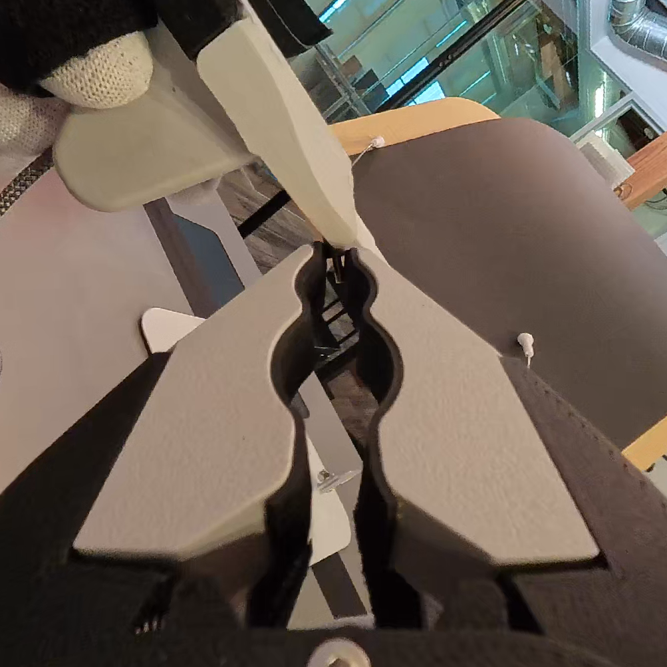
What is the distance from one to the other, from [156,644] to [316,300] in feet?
0.261

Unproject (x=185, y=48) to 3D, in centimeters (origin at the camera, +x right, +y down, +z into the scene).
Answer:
(-3.0, -5.8, 10.6)

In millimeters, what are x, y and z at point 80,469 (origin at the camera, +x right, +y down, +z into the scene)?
(-35, 18, 75)

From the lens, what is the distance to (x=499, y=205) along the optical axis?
44.2 centimetres

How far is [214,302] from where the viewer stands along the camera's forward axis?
1.761 ft

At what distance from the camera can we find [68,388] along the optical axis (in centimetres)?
32.2

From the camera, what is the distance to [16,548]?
0.065 metres

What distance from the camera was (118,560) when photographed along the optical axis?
65 mm

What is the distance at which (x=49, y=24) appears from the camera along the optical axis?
0.098m

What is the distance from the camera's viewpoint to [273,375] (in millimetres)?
92

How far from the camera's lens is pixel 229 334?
0.100 meters

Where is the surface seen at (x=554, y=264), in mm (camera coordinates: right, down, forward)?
(181, -58, 434)

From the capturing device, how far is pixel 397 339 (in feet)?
0.326
